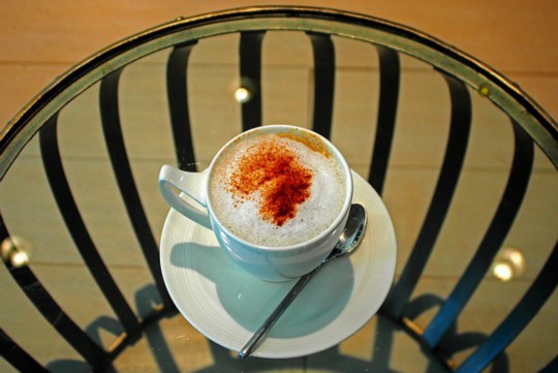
Does the white coffee cup seen at (279, 216) measure less than 6 inches from side to side? Yes or no? Yes.
Determine the length of the metal spoon seen at (338, 251). Round it. 5 inches.
From this photo, how wide is the white saucer seen at (255, 297)? Round it. 6 inches.
What is the depth value of the white coffee cup seen at (279, 216)? Round it. 20 inches.
Give me the depth of the black metal slat seen at (438, 197). Round it. 27 inches.
